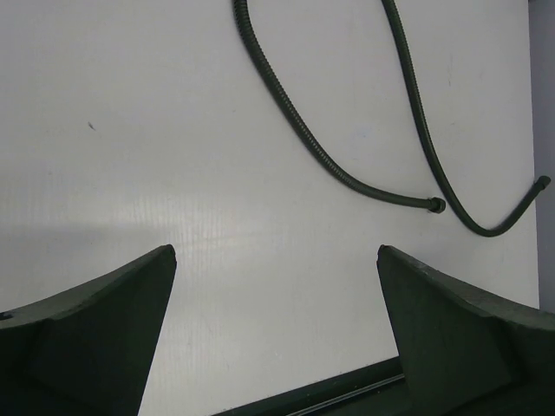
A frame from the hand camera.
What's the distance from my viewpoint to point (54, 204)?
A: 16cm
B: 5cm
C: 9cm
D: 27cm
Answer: D
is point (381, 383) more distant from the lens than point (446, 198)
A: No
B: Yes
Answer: A
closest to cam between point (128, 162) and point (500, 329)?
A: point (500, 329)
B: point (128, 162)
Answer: A
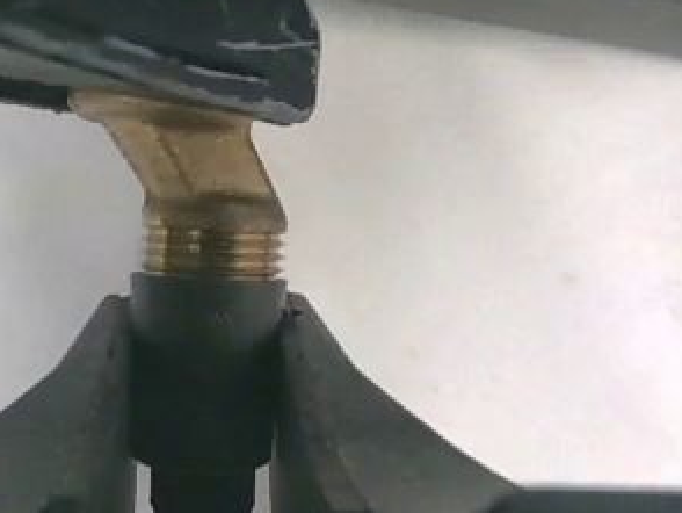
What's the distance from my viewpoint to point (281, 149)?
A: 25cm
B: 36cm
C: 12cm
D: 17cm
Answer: D
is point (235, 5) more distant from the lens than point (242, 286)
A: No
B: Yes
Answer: A
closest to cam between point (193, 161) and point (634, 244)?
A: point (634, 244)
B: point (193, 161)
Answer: B
